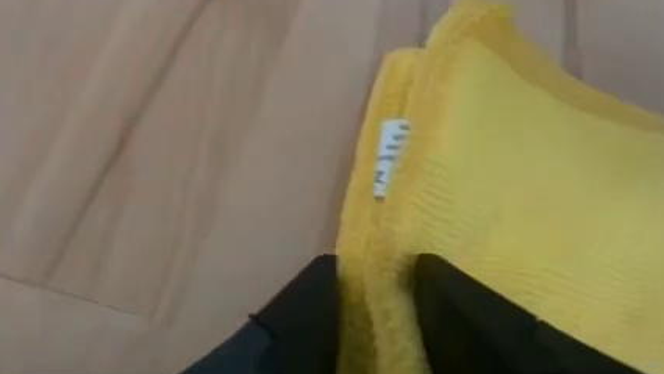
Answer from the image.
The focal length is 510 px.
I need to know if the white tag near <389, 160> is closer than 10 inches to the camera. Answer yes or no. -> yes
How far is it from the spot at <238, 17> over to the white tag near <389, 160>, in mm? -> approx. 57 millimeters
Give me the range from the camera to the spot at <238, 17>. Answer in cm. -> approx. 13.1 centimeters
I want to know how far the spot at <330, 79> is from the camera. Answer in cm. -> approx. 13.1 centimeters
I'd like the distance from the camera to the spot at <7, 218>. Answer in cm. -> approx. 9.4 centimeters
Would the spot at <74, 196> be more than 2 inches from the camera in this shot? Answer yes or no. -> yes
